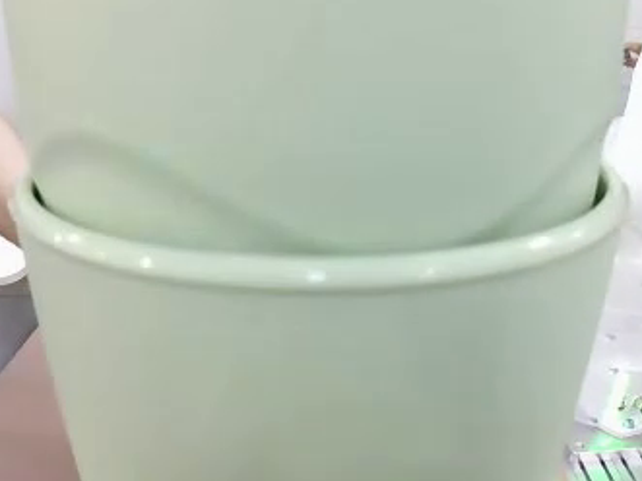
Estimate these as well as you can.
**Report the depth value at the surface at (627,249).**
82.0 centimeters.

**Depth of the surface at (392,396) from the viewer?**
6.5 centimeters.

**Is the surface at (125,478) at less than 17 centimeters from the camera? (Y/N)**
Y.

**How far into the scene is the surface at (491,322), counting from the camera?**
6.5 centimeters.

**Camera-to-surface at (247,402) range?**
6.6 centimeters.

